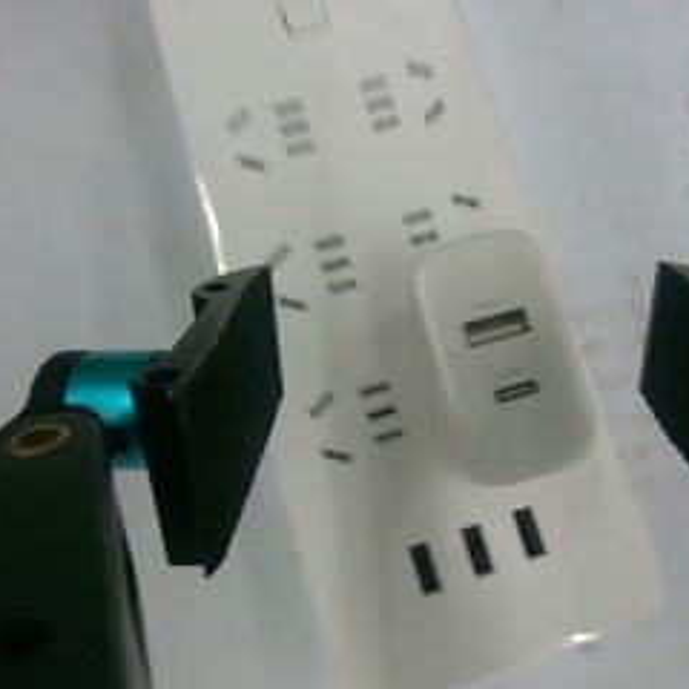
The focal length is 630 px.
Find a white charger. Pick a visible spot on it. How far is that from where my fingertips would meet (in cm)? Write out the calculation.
Where the fingertips would meet: pixel (462, 380), depth ≈ 11.2 cm
White charger: pixel (512, 409), depth ≈ 16.3 cm
Forward = object depth - fingertip depth = 16.3 - 11.2 = 5.1 cm
Right of the fingertips ≈ 1.7 cm
Down from the fingertips ≈ 1.0 cm
Total distance = sqrt(forward^2 + right^2 + down^2) = sqrt(5.1^2 + 1.7^2 + 1.0^2) = 5.5 cm
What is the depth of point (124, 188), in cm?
20.3
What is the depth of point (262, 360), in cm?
10.7
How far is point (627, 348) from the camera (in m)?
0.197
